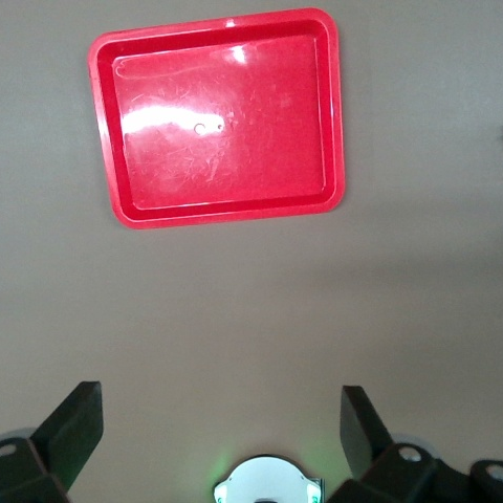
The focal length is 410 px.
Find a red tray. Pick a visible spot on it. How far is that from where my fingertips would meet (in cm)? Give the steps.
Where the fingertips would meet: at (221, 409), depth ≈ 16.4 cm
Red tray: at (119, 200), depth ≈ 58.6 cm
Forward = object depth − fingertip depth = 58.6 − 16.4 = 42.2 cm
Right of the fingertips ≈ -17.4 cm
Down from the fingertips ≈ -14.2 cm
Straight-line distance = √(forward² + right² + down²) = √(42.2² + (-17.4)² + (-14.2)²) = 47.8 cm
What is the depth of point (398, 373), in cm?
66.2
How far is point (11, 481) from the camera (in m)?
0.090
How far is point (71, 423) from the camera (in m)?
0.125
